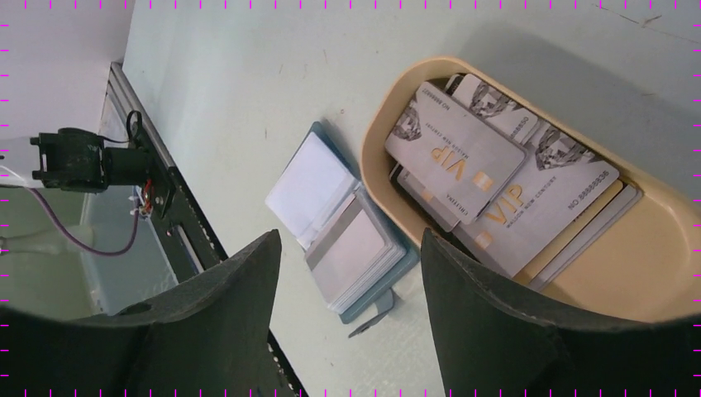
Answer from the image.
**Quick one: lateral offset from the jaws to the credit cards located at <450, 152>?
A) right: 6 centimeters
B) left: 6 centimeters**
A)

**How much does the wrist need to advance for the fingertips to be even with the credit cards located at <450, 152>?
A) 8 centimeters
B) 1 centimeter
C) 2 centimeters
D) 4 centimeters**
A)

